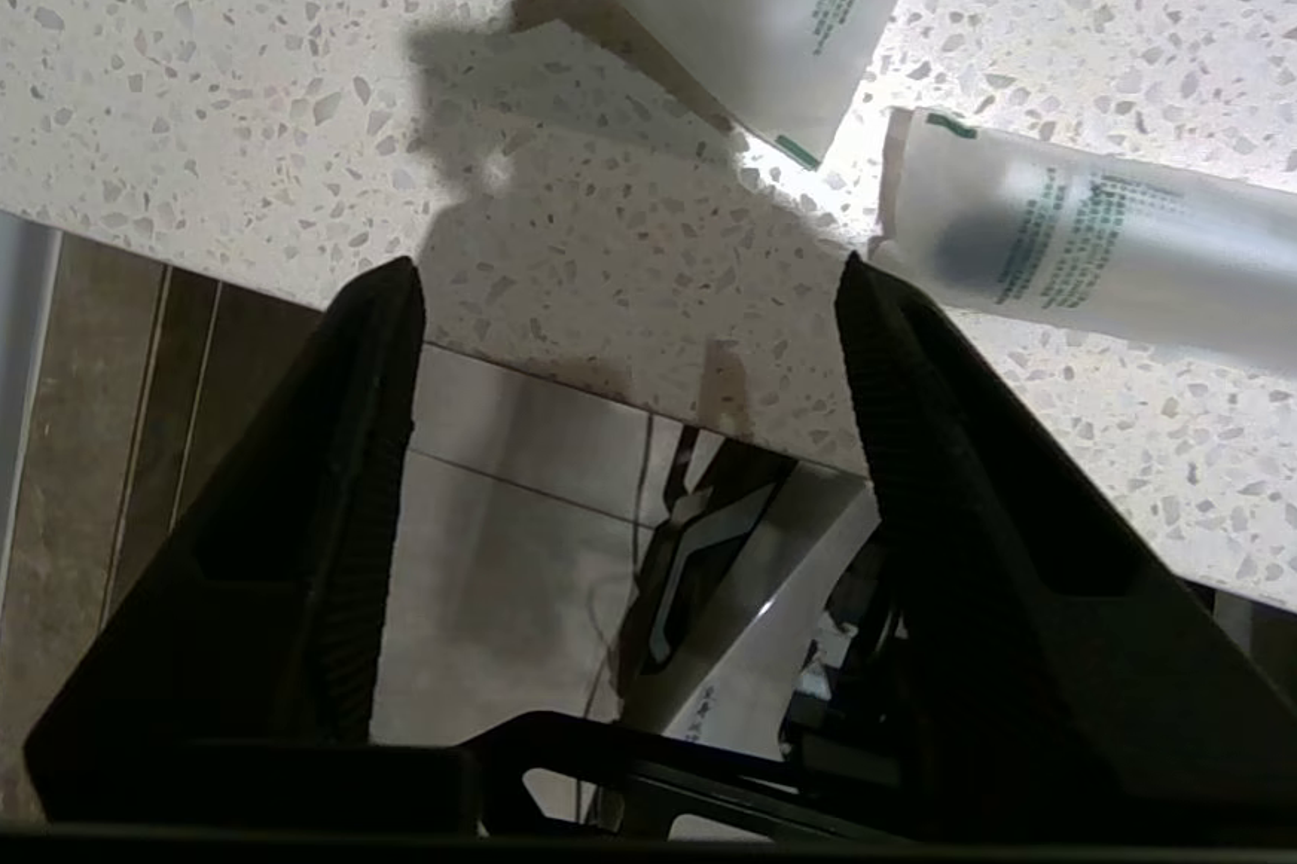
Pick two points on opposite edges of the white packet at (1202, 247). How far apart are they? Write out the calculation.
Real size ~ 3.2 cm
Edges: (1181, 345), (1217, 179)
Size in the image = sqrt((1217 - 1181)**2 + (345 - 179)**2) = 170 px
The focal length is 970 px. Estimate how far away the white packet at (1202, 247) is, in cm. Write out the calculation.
Distance = focal length * real size / size in the image = 970 * 3.2 / 170 = 18.3 cm
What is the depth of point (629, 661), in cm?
107.5
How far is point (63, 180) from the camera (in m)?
0.220
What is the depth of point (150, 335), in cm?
51.9
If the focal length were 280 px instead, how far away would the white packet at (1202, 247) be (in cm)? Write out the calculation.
Distance = focal length * real size / size in the image = 280 * 3.2 / 170 = 5.3 cm
